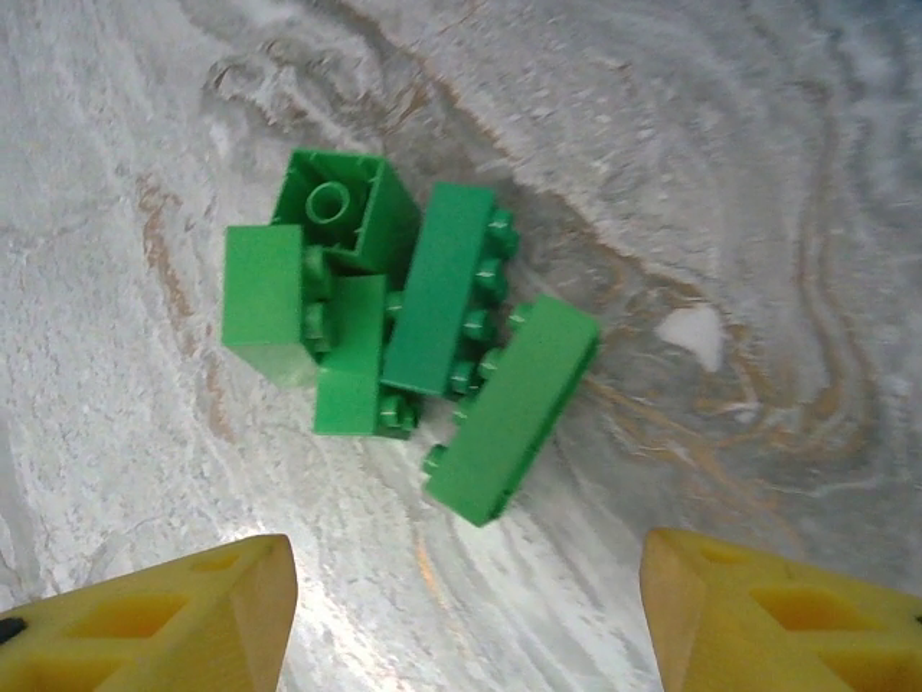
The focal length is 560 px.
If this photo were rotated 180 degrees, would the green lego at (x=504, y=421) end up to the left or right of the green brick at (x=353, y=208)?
left
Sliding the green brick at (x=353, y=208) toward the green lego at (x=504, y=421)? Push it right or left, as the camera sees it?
right
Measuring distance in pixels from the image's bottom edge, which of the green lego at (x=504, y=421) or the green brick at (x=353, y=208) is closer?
the green lego
